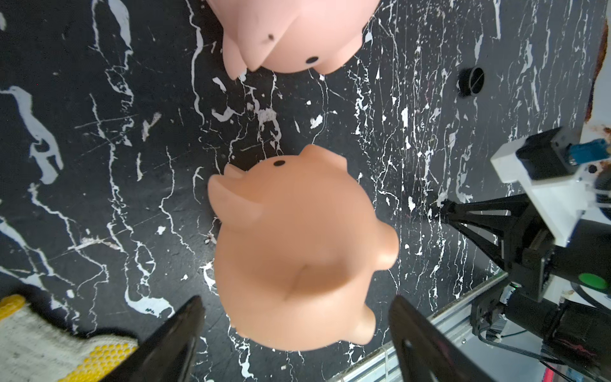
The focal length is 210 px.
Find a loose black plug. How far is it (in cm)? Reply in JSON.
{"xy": [471, 80], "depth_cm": 26.6}
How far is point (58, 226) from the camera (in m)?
0.137
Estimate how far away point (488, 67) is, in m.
0.281
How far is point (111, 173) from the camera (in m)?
0.143
